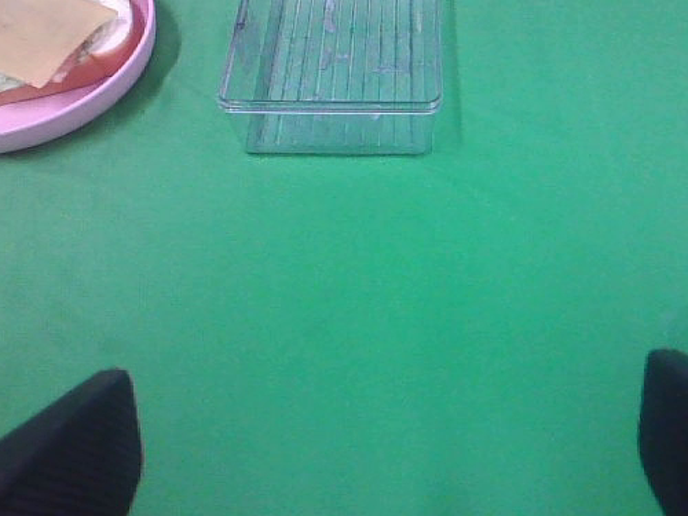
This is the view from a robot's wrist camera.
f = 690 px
Query: How far are the gripper fingertips from the tray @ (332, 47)?
Result: approximately 416 millimetres
